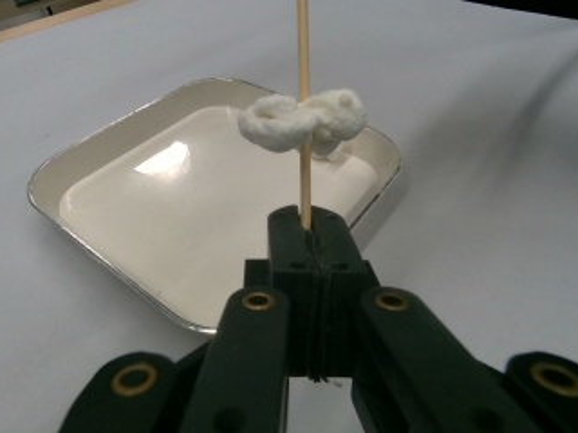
i need the depth for point (205, 58)
327 millimetres.
Distance of point (179, 332) from the lens?
153 millimetres.
Need to know the nearer one: point (17, 163) or point (495, 258).
Point (495, 258).
Point (69, 193) and point (179, 332): distance?
106 millimetres.
what is distance of point (69, 193) to the camera
202 millimetres.
Seen from the camera, which is farther off, point (27, 359) or point (183, 224)?
Point (183, 224).
